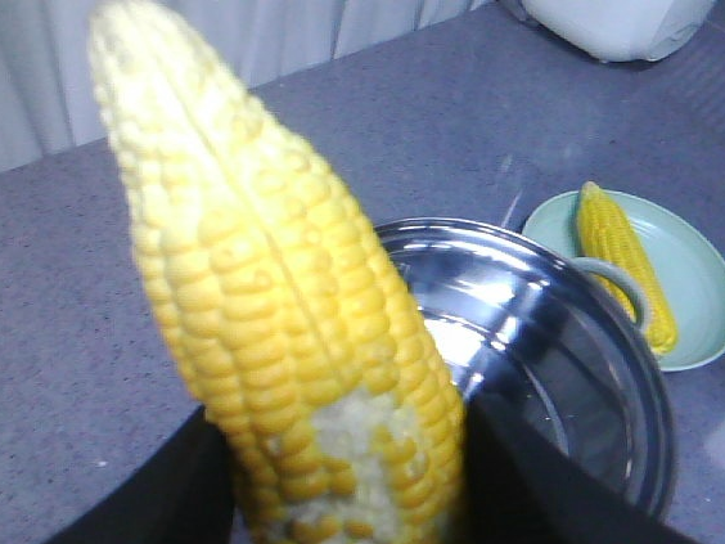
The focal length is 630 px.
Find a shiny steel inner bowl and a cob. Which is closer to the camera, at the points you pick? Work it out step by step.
Shiny steel inner bowl: at (530, 333), depth ≈ 42.3 cm
Cob: at (289, 320), depth ≈ 9.6 cm
Comparison: 9.6 < 42.3
Closer: cob
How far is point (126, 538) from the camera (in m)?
0.07
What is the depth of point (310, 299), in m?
0.10
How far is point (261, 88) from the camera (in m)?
0.69
